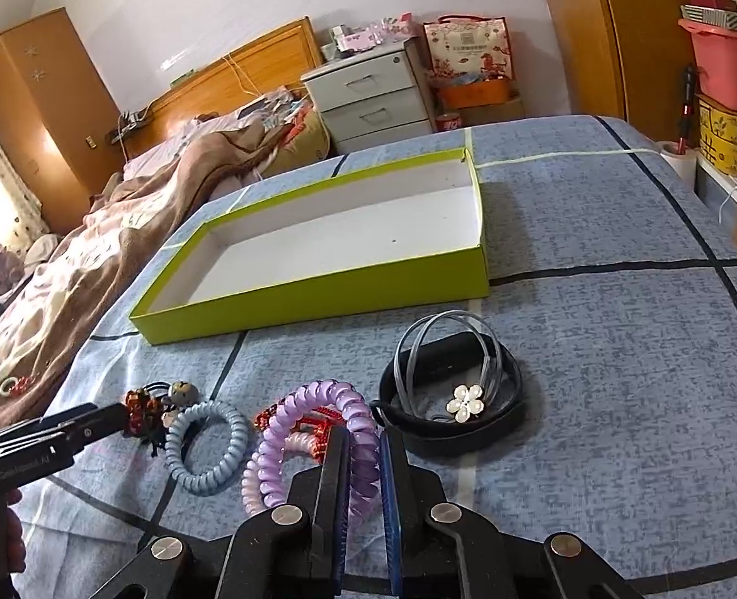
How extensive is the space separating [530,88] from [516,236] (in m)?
1.68

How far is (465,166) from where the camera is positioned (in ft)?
0.99

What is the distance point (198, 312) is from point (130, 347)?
0.12 meters

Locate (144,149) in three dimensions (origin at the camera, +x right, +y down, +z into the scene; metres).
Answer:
(-1.397, -0.989, 2.036)

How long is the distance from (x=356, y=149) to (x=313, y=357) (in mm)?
1367

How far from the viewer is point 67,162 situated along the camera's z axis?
167.7 centimetres

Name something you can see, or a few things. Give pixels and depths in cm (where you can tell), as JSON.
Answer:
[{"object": "lime-green tray", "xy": [314, 297], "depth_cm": 22.5}, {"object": "bed cover", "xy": [647, 398], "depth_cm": 12.9}, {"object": "purple spiral hair tie", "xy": [329, 423]}, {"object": "pink coil", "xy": [263, 473], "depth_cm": 12.7}]

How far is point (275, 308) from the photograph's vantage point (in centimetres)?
23.7

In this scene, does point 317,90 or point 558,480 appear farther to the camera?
point 317,90

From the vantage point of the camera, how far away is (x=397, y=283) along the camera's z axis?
20.9 cm

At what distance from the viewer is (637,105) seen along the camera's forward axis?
75.6 centimetres

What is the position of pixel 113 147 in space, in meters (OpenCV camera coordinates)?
(-1.612, -1.028, 1.958)

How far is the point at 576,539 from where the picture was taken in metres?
0.06

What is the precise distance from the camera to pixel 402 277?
20.6 cm

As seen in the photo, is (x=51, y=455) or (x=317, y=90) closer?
(x=51, y=455)

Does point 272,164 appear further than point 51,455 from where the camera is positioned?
Yes

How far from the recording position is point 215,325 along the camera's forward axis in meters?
0.26

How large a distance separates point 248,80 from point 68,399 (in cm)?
184.0
